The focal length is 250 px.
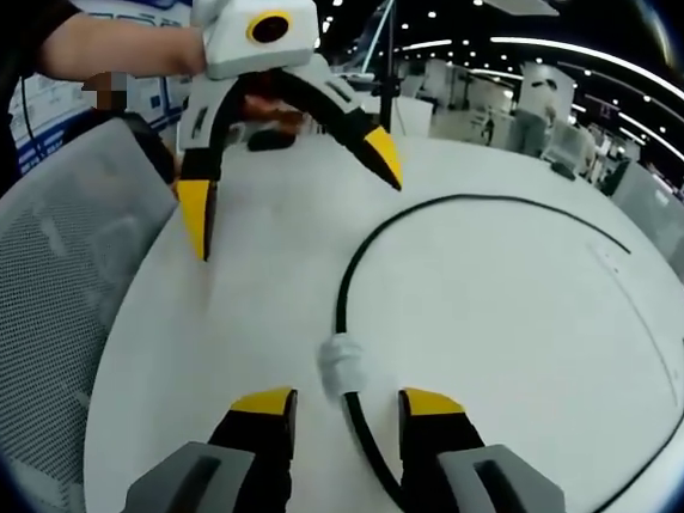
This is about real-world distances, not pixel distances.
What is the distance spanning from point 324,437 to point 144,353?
0.133 m

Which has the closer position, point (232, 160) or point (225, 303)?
point (225, 303)

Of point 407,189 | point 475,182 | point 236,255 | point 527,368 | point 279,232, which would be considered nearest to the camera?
point 527,368

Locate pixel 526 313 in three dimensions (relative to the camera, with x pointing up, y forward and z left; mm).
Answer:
(-44, 159, -148)

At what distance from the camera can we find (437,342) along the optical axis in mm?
145

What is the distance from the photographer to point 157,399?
10.3 cm

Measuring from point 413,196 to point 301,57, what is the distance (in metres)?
0.207

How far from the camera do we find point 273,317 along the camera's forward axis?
0.520 ft

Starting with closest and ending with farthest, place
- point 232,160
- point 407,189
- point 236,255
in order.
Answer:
point 236,255
point 407,189
point 232,160

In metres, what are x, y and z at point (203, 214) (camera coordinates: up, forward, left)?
(0.026, 0.132, 0.081)

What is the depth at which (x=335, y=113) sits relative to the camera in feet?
0.555

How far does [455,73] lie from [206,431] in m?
6.167

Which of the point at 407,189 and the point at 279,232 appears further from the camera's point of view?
the point at 407,189

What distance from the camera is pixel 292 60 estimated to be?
144mm

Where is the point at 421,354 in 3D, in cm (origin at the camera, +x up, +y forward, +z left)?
(-5.8, 13.9, -4.8)

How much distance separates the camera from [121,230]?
0.656ft

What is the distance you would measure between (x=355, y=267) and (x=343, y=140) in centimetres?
9.9

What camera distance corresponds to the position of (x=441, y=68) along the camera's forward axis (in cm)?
399.2

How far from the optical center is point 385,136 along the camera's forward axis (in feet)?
0.581

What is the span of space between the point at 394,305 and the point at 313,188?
0.644ft

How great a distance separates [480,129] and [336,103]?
15.135 feet

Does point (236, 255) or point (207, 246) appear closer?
point (207, 246)

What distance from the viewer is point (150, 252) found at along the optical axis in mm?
210
